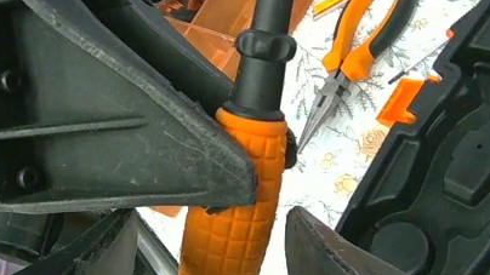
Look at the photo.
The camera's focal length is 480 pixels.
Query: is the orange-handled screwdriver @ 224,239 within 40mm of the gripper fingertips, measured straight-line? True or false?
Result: true
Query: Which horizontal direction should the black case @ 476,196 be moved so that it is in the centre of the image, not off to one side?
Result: left
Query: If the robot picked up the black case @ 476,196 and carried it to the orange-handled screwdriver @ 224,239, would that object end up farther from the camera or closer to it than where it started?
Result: closer
